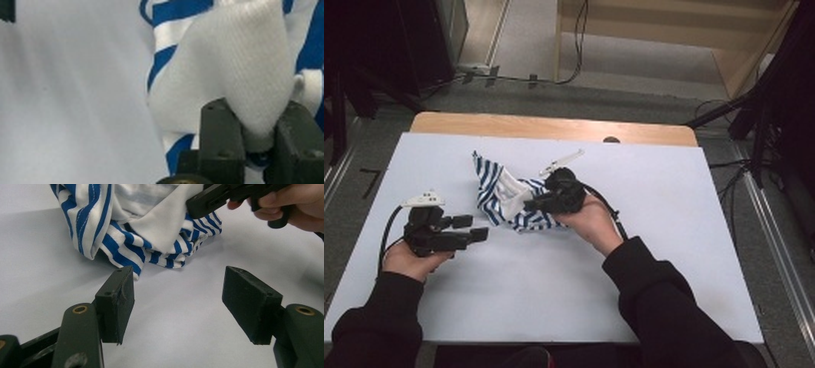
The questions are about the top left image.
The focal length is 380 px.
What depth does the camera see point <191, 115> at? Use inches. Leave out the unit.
5.0

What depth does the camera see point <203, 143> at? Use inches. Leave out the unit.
3.3

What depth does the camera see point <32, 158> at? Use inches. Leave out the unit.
7.9

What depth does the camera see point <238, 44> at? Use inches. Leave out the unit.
3.6

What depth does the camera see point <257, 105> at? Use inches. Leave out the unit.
3.7

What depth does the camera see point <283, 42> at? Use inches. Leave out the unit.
3.6

